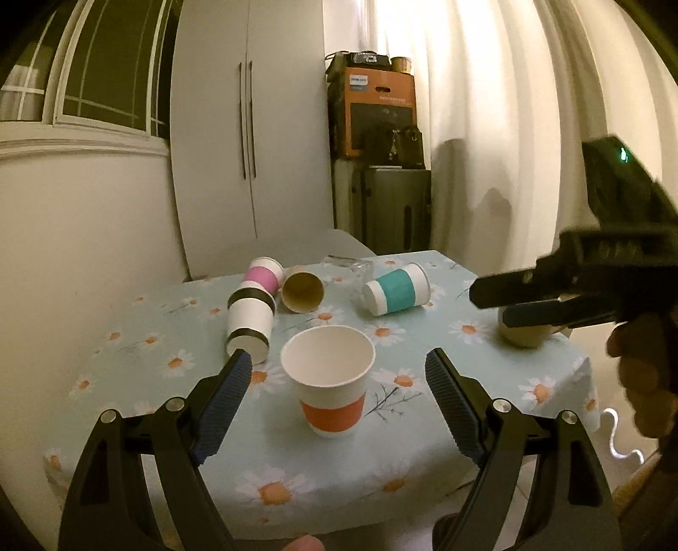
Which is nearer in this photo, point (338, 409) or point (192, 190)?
point (338, 409)

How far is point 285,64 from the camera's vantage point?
115.1 centimetres

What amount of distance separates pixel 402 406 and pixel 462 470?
0.096m

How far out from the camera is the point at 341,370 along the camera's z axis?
8.10 inches

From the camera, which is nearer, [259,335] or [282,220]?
[259,335]

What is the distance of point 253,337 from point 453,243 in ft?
3.353

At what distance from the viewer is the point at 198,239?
147.5cm

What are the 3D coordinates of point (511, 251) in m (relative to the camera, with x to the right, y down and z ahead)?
(0.658, -0.123, 0.855)

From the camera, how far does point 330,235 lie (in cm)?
100.4

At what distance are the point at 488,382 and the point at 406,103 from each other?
56.83 inches

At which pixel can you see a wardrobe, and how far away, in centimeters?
(250, 127), 128.6 centimeters

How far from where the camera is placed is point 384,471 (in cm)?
18.2

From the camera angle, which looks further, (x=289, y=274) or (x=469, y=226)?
(x=469, y=226)

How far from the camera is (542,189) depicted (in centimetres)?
63.5

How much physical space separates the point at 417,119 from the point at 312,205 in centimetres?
82.9

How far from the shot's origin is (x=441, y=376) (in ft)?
0.318

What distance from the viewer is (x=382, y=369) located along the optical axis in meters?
0.302

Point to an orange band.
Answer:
[333, 416]

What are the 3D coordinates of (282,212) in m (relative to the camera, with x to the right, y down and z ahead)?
(-0.363, -0.442, 1.551)
